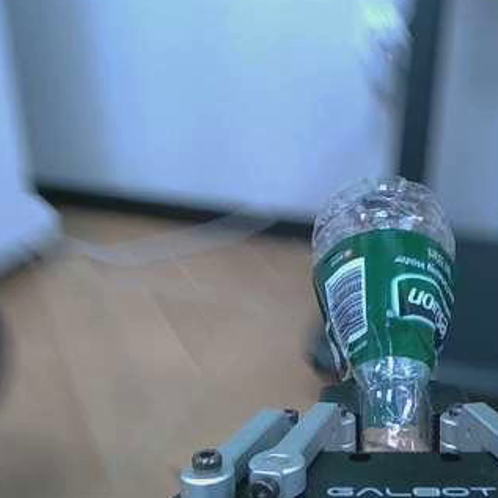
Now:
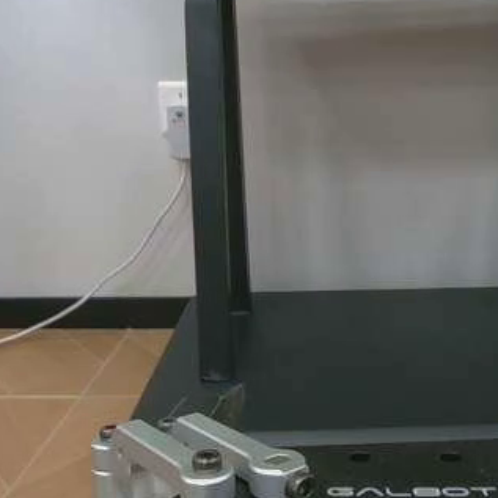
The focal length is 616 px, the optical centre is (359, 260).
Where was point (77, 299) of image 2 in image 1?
[265, 220]
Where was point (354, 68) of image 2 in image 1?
out of view
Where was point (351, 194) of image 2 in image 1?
out of view
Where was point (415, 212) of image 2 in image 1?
out of view
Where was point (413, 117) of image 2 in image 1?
out of view
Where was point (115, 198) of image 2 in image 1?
[309, 125]
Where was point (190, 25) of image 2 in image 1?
out of view
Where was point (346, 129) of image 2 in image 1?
out of view
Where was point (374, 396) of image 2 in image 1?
out of view
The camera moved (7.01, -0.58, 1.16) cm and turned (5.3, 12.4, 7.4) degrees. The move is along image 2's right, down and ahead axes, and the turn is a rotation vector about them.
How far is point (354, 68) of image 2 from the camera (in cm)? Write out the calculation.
Match in image 1: out of view, so can't triangulate
Depth ≈ 97.3 cm
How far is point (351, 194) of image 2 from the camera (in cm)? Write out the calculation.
Match in image 1: out of view, so can't triangulate
Depth ≈ 103.9 cm
